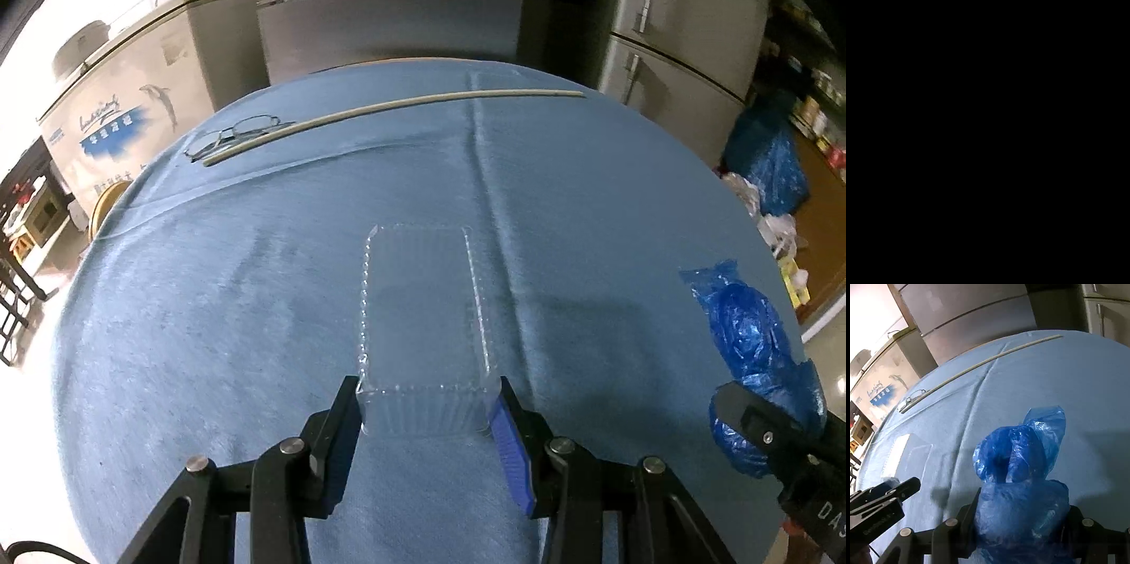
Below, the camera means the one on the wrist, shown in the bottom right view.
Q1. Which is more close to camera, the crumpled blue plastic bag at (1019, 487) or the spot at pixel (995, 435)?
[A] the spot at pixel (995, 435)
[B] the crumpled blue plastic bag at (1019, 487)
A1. [B] the crumpled blue plastic bag at (1019, 487)

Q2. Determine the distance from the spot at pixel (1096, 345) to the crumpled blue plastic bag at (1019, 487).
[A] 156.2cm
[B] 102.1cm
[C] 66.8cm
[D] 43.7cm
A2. [D] 43.7cm

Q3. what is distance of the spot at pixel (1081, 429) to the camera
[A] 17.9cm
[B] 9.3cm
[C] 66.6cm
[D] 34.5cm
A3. [A] 17.9cm

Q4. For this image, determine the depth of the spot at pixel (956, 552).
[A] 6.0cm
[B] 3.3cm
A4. [A] 6.0cm

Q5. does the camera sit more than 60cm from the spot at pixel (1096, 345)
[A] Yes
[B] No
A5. [B] No

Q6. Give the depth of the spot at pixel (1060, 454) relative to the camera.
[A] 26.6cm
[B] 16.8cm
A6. [B] 16.8cm

